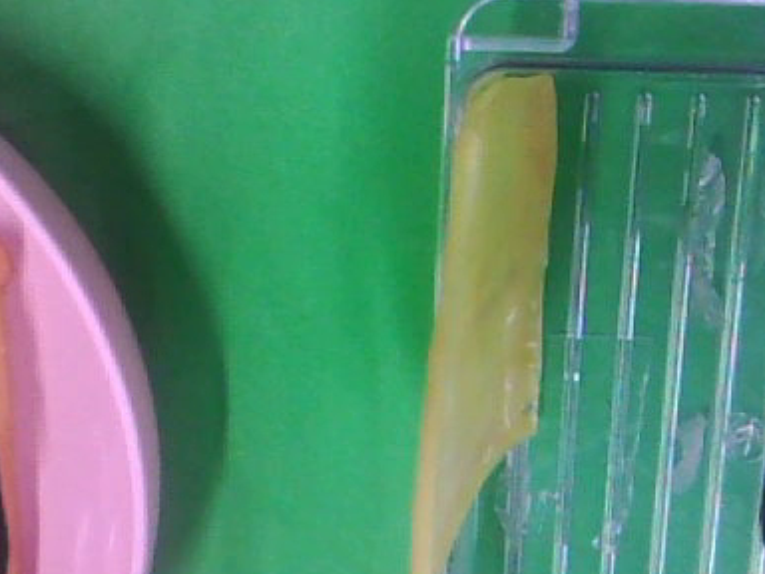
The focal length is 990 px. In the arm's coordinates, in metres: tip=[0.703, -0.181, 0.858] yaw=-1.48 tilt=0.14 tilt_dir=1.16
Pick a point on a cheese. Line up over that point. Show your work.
Cheese: pixel (485, 313)
Spot straight below the gripper: (416, 207)
Offset right in the picture ≈ 0.015 m
Offset up in the picture ≈ -0.007 m
Picture right, in the arm's axes = (cos(yaw), sin(yaw)) = (cos(-1.48), sin(-1.48)) = (0.091, -0.996)
Picture up, in the arm's axes = (-sin(yaw), cos(yaw)) = (0.996, 0.091)
Move = offset right × picture right + offset up × picture up = 0.015 × (0.091, -0.996) + (-0.007) × (0.996, 0.091) = (-0.006, -0.016) m
Target = tip + move = (0.703, -0.181) + (-0.006, -0.016) = (0.697, -0.197) m
Length of the move = √((-0.006)² + (-0.016)²) = 0.017 m
Lined up before moving (within 0.02 m)? 0.017 < 0.02, so yes
